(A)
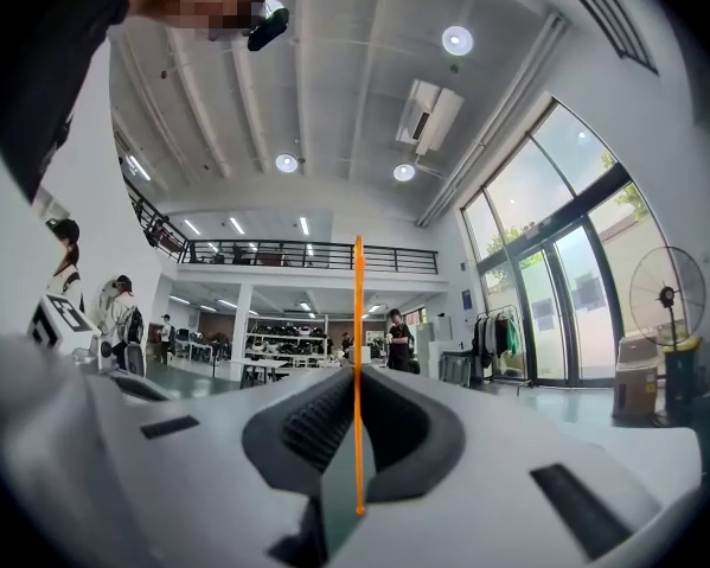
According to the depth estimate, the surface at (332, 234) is 5.35 m from the camera.
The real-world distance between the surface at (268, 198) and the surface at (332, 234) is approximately 2.58 m.
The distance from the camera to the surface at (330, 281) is 4.58 m.
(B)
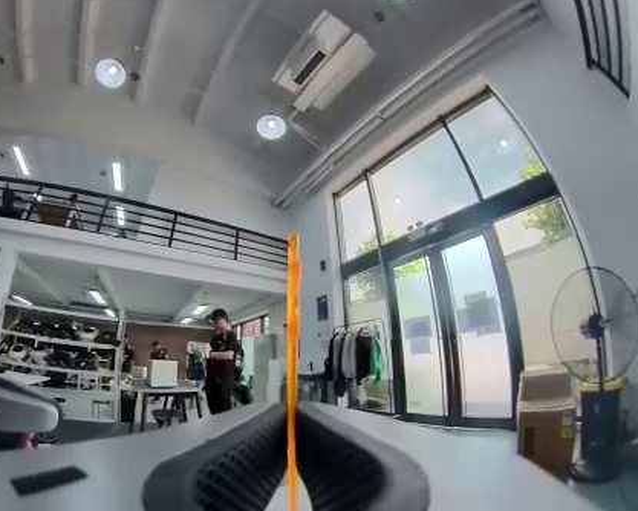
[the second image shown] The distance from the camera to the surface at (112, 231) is 3.49 m.
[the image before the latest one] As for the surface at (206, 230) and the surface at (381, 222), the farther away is the surface at (206, 230).
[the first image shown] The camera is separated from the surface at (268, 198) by 5.31 m.
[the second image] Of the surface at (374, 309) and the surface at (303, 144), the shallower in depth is the surface at (374, 309).
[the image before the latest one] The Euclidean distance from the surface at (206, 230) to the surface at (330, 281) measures 7.61 m.
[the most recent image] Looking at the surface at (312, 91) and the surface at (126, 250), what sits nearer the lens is the surface at (126, 250).
